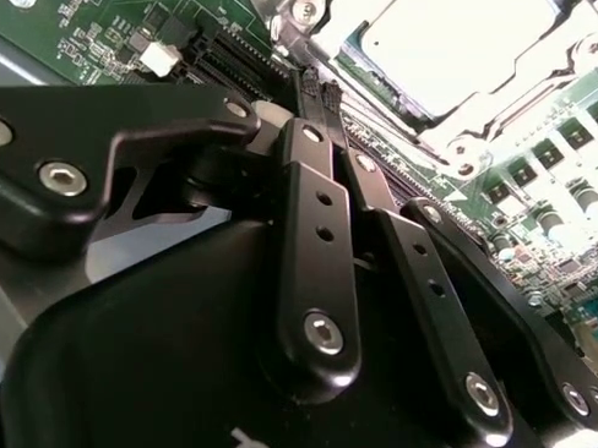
Prompt: Distance of the point at (90,180) from the lens (metres)?
Response: 0.077 meters

Prompt: In the actual world, the point at (72,59) is how far from the point at (271,37) (metres)?
Response: 0.063 meters

Prompt: How much distance separates the camera from the point at (271,37) (metres)?
Response: 0.140 meters

Prompt: what is distance between the point at (80,20) and the point at (90,180)
(in metres)
Response: 0.086 meters

Prompt: How much further from the camera does the point at (80,20) appear to be than the point at (23,336) (metres)?
Response: 0.076 meters

Prompt: Distance between the point at (367,366) and the point at (329,69) please
(in metres)
Response: 0.097 meters

Prompt: What's the distance from my viewpoint to the point at (72,59) (metres)?
Response: 0.146 meters

